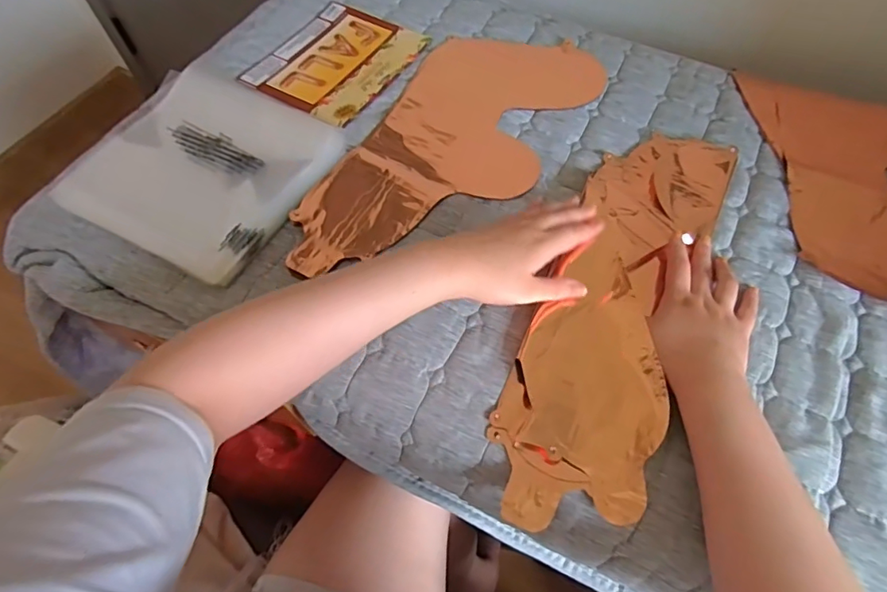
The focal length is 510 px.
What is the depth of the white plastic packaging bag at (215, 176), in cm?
54.5
